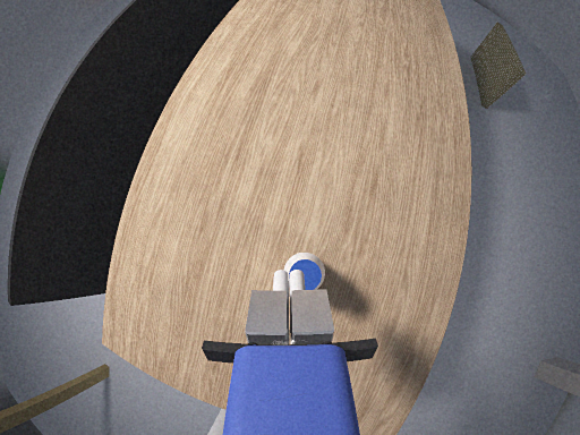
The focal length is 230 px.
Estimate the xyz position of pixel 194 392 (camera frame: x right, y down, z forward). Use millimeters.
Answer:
(-150, 274, 269)

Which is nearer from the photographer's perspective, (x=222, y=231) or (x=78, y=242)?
(x=222, y=231)

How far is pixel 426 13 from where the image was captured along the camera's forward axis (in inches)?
14.80

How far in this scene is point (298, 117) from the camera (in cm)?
32.7

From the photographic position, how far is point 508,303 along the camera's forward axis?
43.38 inches

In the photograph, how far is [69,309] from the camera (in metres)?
1.202

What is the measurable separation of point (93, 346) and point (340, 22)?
2.335 metres

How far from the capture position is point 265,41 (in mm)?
358

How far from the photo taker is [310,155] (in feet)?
1.039

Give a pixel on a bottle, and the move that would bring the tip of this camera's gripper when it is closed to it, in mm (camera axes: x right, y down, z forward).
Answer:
[308, 269], offset (18, 4, 54)

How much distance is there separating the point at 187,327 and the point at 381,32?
658 mm

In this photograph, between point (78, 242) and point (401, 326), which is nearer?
point (401, 326)

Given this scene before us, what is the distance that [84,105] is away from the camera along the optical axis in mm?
308

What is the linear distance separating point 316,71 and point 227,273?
1.154 feet

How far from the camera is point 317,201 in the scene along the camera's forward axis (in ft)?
1.006

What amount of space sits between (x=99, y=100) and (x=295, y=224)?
0.507 metres

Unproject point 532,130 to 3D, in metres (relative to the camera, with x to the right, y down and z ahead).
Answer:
(2.496, -0.890, 1.303)

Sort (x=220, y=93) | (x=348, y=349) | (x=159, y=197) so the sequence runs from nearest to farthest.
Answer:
(x=348, y=349) < (x=159, y=197) < (x=220, y=93)
